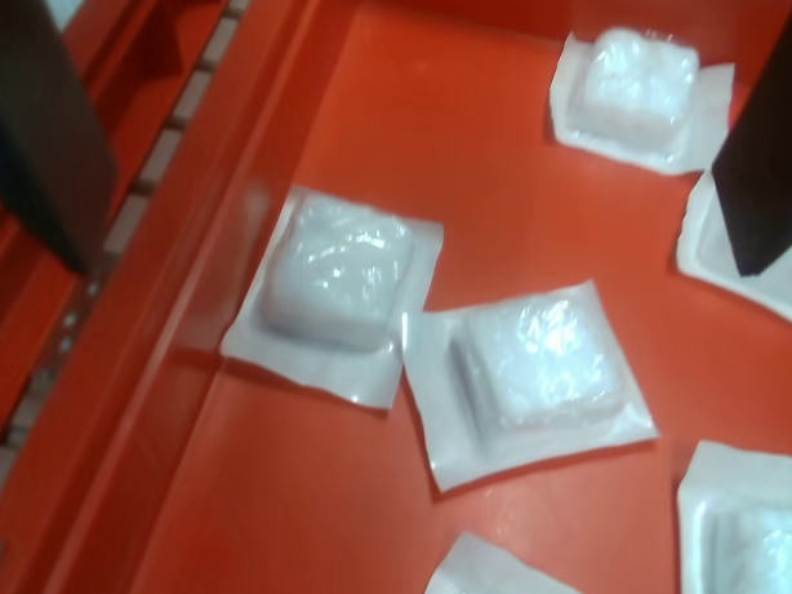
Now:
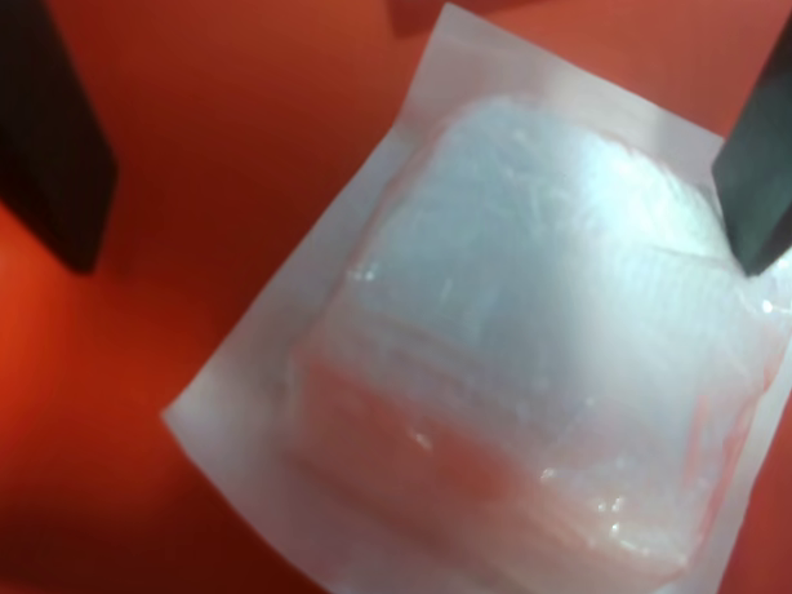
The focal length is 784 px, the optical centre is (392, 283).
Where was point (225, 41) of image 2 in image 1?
[346, 510]
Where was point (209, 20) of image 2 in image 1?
[337, 494]
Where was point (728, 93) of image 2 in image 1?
[596, 551]
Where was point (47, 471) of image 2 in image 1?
out of view
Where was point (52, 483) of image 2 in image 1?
out of view
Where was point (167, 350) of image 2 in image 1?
out of view
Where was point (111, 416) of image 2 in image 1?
out of view
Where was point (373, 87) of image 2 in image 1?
[421, 541]
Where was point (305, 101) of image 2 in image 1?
[387, 550]
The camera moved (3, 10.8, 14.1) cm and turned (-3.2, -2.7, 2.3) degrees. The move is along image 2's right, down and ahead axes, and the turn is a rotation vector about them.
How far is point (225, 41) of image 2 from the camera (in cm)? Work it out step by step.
Same point in image 1: (346, 510)
Lens distortion: small
Without the rotation = (346, 510) rotated by (3.2, 2.7, -2.3) degrees = (392, 464)
Parallax in y = 464 - 41 = 423 px
Pixels from centre = 464 - 283 = 181 px
Depth = (focal length * move down - pixels from centre * move ahead) / parallax = (784 * 10.8 - 181 * 14.1) / 423 = (8467.2 - 2552.1) / 423 = 5915.1 / 423 = 14.0 cm
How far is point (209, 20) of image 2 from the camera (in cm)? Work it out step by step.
Same point in image 1: (337, 494)
Lens distortion: small
Without the rotation = (337, 494) rotated by (3.2, 2.7, -2.3) degrees = (382, 449)
Parallax in y = 449 - 20 = 429 px
Pixels from centre = 449 - 283 = 166 px
Depth = (focal length * move down - pixels from centre * move ahead) / parallax = (784 * 10.8 - 166 * 14.1) / 429 = (8467.2 - 2340.6) / 429 = 6126.6 / 429 = 14.3 cm
